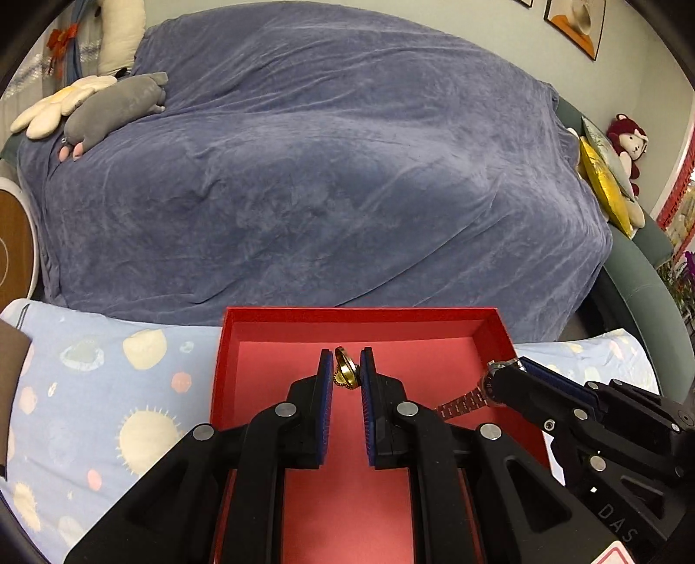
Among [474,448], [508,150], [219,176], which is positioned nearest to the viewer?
[474,448]

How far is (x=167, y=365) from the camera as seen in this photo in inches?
7.57

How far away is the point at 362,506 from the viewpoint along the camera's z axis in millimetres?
151

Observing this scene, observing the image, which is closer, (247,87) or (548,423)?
(548,423)

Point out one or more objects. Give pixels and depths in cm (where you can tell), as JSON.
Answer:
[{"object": "gold ring", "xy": [345, 370]}, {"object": "pale blue cloth", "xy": [109, 391]}, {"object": "red box", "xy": [491, 334], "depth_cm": 23.4}, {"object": "grey plush", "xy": [117, 109]}, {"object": "yellow cushion", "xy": [604, 187]}, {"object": "blue throw", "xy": [326, 174], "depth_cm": 53.3}]

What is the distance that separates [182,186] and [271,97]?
1.451 ft

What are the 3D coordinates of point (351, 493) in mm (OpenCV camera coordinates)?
(2, 148, 158)

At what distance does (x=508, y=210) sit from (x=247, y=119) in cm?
77.0

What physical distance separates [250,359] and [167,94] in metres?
1.142

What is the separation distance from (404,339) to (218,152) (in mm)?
557

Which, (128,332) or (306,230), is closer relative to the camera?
(128,332)

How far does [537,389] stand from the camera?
0.092 meters

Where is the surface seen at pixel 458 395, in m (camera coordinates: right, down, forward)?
(0.101, 0.095, 0.221)

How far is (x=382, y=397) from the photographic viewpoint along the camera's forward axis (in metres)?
0.086

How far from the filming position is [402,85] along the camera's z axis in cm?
70.6

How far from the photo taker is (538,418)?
0.086 m

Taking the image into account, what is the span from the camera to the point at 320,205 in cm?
56.5

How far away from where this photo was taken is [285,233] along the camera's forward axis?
59.4 centimetres
